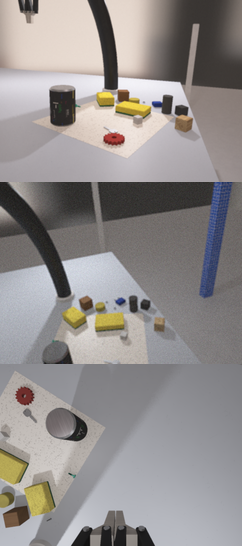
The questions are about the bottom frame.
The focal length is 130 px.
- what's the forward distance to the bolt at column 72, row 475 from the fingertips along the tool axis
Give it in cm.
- about 28.8 cm
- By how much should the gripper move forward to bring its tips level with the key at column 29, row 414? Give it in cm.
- about 29.2 cm
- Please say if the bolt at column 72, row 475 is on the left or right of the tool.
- left
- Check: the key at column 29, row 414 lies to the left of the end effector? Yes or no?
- yes
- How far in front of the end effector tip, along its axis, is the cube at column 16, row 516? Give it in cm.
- about 25.9 cm
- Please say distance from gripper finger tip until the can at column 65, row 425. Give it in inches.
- about 10.1 in
